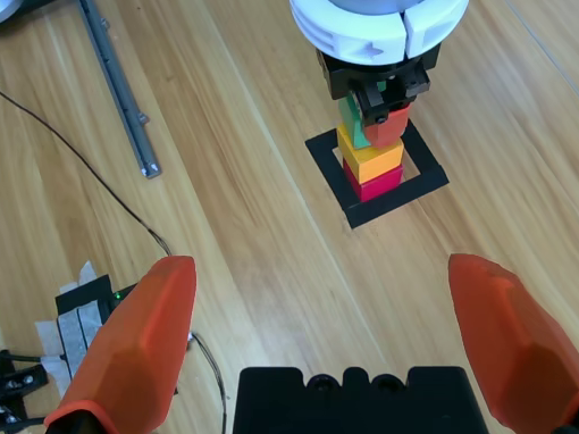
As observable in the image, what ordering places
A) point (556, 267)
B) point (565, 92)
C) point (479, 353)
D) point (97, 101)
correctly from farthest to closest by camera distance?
point (97, 101)
point (565, 92)
point (556, 267)
point (479, 353)

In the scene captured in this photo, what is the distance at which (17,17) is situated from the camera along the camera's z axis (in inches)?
21.36

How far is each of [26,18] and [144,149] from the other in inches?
9.74

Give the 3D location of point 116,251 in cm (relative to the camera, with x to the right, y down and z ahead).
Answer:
(-16.8, 3.4, 43.6)

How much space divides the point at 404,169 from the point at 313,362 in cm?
19.8

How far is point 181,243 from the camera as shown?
43.0 centimetres

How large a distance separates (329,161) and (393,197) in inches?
2.77

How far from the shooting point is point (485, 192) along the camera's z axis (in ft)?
1.335

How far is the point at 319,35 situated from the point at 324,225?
0.223m

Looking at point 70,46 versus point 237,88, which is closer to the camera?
point 237,88

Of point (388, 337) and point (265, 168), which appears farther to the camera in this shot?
point (265, 168)

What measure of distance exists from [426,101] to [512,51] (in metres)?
0.104

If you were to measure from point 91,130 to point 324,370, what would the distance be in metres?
0.345

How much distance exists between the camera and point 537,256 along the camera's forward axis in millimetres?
383

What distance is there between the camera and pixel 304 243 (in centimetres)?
41.4

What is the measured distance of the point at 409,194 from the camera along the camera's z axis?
0.416 metres

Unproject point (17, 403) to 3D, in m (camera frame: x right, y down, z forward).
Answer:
(-0.244, 0.168, 0.394)

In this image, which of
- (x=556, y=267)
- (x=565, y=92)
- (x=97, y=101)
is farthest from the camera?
(x=97, y=101)

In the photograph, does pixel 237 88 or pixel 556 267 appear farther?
pixel 237 88

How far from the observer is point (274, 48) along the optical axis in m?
0.485

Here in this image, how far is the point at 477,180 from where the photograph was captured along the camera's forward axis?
1.351 feet

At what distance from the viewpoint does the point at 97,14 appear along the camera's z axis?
51.3cm

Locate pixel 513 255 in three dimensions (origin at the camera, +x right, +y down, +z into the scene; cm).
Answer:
(20.0, 3.4, 38.6)
